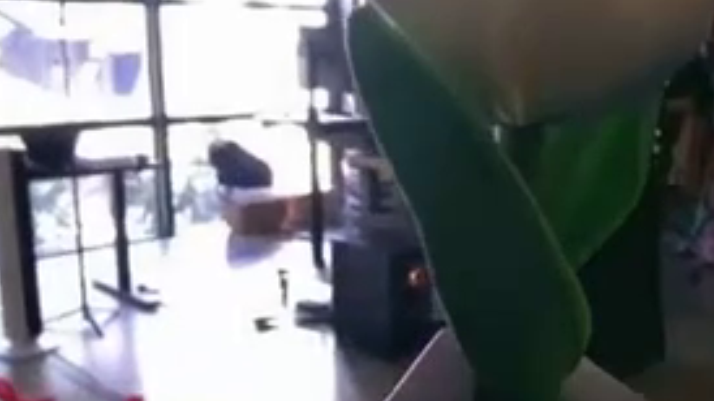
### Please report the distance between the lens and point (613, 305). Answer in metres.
The estimated depth of point (613, 305) from the camera is 3.31 m.

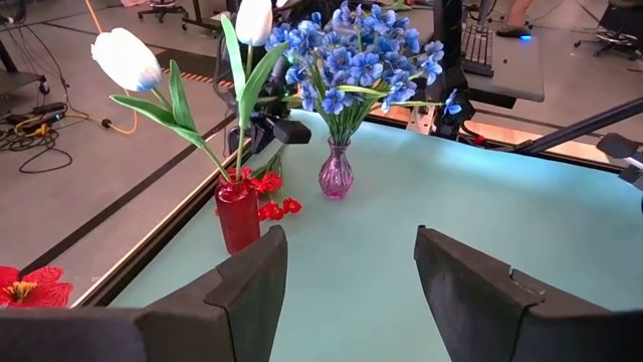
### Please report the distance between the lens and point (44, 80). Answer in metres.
The estimated depth of point (44, 80) from the camera is 2.65 m.

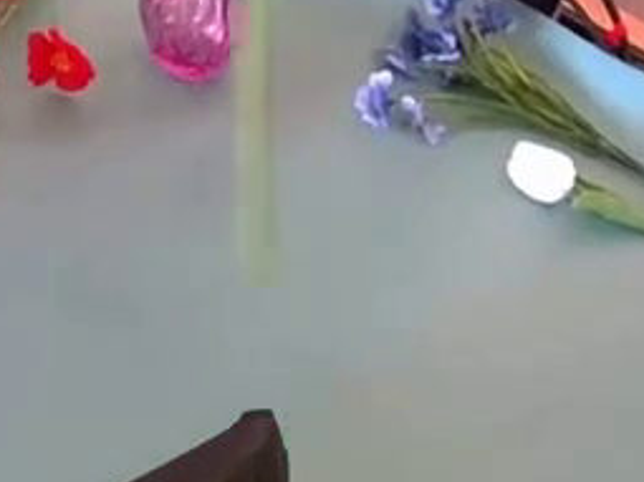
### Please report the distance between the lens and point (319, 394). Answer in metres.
The estimated depth of point (319, 394) from the camera is 0.37 m.

